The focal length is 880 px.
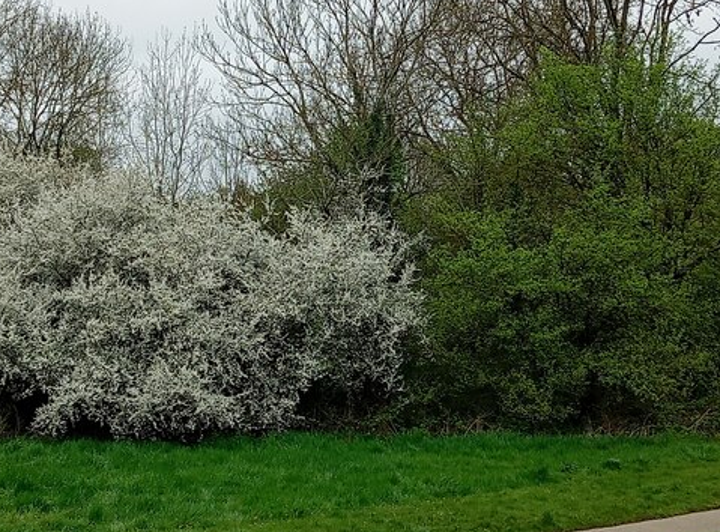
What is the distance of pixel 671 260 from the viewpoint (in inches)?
632

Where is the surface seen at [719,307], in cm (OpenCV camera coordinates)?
(627, 70, 1627)

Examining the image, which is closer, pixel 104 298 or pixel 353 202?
pixel 104 298

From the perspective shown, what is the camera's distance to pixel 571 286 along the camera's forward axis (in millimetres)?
14463

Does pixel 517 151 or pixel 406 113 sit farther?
pixel 406 113

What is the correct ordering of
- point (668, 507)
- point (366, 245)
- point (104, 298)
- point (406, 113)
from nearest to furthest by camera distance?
point (668, 507) < point (104, 298) < point (366, 245) < point (406, 113)

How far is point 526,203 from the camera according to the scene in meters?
16.5

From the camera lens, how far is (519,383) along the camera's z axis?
14.5 m

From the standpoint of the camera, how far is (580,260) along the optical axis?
14.7 metres

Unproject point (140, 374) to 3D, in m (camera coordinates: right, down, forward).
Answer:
(-3.20, 1.59, 12.63)

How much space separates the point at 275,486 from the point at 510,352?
236 inches

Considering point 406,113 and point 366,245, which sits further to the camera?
point 406,113

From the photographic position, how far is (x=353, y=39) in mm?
19829

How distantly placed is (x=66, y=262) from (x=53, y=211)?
36.5 inches

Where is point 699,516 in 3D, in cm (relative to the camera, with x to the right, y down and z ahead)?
(354, 261, 981)

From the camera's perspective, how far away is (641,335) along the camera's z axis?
1483 centimetres

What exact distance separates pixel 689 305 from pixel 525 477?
5723mm

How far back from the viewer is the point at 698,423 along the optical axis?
603 inches

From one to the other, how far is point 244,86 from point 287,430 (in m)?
9.19

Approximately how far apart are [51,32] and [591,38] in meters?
14.6

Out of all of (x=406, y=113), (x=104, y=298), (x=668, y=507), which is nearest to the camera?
(x=668, y=507)

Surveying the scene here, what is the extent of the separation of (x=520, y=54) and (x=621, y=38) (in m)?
4.02

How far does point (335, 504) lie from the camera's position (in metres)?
9.46
